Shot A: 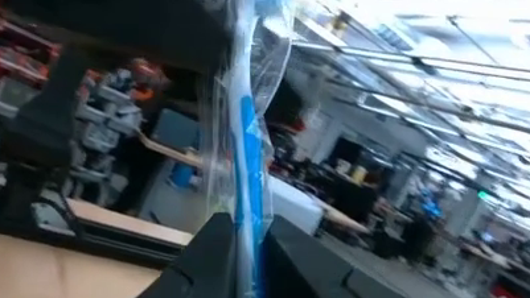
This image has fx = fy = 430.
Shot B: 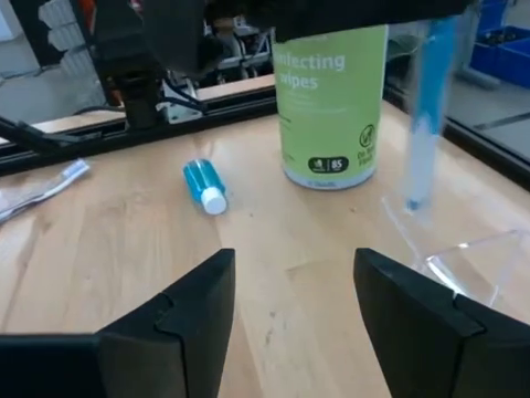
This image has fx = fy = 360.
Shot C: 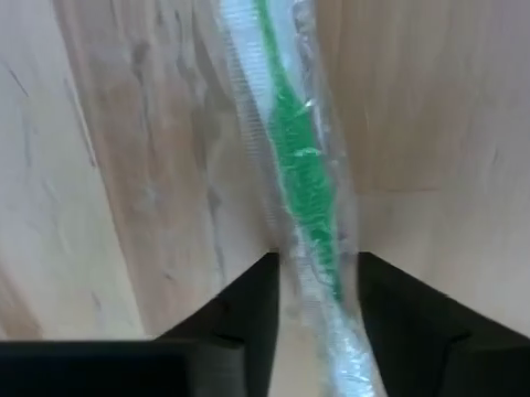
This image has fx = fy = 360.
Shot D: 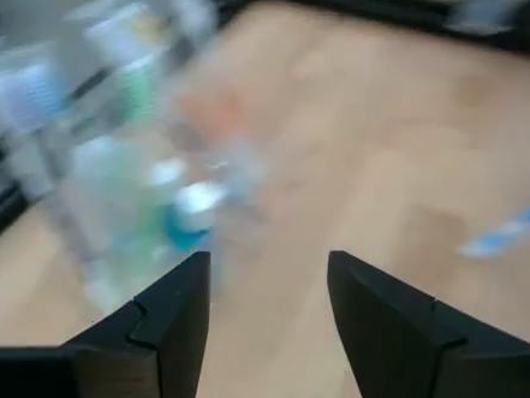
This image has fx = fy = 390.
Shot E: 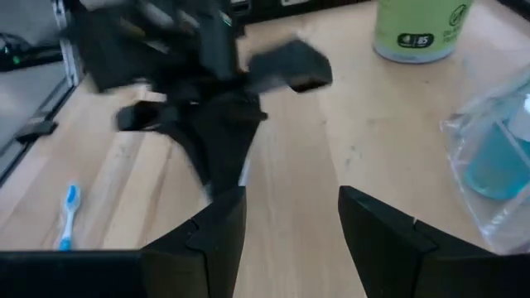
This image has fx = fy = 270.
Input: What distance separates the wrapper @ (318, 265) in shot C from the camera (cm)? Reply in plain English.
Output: I'd say 10 centimeters.
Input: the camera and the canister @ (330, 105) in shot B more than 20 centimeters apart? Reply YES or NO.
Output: YES
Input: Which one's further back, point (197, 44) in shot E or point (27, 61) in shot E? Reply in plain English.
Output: Point (27, 61) in shot E, I'd say.
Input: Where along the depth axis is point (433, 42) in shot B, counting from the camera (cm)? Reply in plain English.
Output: Around 16 centimeters.
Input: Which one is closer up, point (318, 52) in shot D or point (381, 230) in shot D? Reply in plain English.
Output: Going with point (381, 230) in shot D.
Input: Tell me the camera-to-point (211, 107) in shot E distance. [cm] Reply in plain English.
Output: That's 18 centimeters.
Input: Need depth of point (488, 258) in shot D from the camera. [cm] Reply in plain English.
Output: Maybe 32 centimeters.
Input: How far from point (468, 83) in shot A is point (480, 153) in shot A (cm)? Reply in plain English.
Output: 87 centimeters or so.
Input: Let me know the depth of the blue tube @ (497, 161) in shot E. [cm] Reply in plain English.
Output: Close to 20 centimeters.
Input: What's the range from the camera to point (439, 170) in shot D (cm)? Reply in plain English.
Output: About 37 centimeters from the camera.
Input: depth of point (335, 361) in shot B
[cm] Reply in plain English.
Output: Its depth is about 24 centimeters.
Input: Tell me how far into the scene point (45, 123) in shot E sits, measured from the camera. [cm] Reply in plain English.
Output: Roughly 41 centimeters.
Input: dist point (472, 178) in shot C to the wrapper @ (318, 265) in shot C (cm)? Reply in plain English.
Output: Somewhere around 5 centimeters.
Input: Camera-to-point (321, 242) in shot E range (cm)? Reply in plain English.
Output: Somewhere near 22 centimeters.
